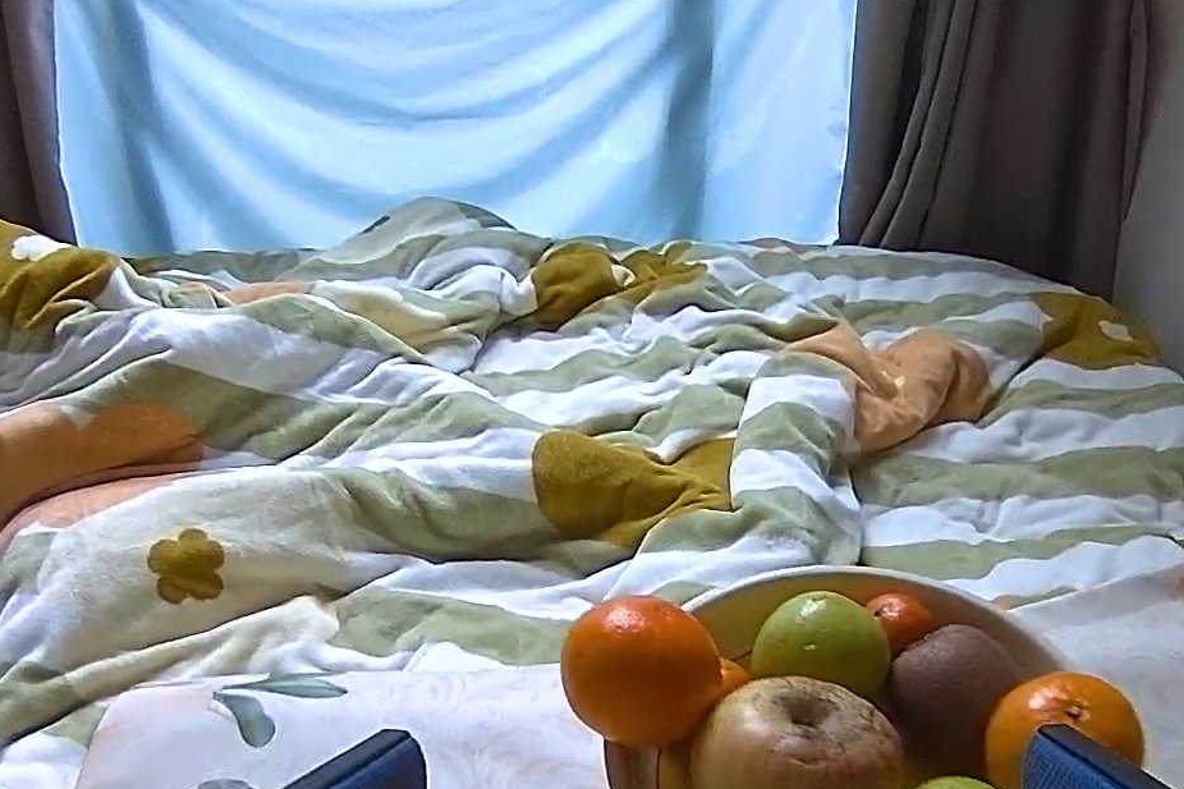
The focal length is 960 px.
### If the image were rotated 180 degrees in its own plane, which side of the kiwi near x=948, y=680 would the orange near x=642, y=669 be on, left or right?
right

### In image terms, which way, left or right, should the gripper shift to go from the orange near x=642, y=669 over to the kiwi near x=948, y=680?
right

